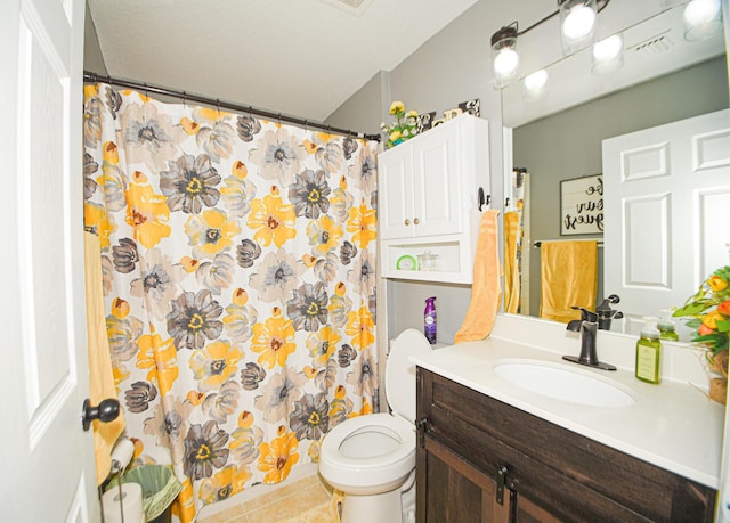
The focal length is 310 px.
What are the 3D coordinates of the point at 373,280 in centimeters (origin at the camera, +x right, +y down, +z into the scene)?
(6, 13, 209)

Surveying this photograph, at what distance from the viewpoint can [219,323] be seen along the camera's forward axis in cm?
161

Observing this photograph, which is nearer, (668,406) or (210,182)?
(668,406)

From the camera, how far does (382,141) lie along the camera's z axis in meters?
2.06

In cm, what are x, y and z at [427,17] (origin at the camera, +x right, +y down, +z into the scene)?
(32, -125, 156)

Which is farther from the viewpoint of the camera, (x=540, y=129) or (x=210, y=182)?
(x=210, y=182)

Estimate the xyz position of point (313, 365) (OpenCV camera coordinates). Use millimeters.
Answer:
(-321, 641, 1888)

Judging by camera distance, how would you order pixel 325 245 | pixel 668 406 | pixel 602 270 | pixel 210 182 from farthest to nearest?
1. pixel 325 245
2. pixel 210 182
3. pixel 602 270
4. pixel 668 406

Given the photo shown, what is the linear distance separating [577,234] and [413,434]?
1181 millimetres

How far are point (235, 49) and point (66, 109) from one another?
4.80 feet

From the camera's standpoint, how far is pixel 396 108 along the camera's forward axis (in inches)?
68.2

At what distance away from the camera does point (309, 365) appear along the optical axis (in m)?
1.88

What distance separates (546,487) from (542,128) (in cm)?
127

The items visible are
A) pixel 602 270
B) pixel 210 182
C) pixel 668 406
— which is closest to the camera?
pixel 668 406

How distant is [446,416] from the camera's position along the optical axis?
1.10m

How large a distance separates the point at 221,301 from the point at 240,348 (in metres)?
0.28

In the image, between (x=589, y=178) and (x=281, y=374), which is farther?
(x=281, y=374)

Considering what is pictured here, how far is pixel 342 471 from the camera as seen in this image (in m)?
1.28

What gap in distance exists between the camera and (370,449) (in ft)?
5.29

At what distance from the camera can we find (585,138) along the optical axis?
1.14 m

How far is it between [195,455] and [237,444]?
8.0 inches

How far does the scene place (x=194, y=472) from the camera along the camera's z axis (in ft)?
5.19

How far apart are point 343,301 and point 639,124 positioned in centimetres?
161
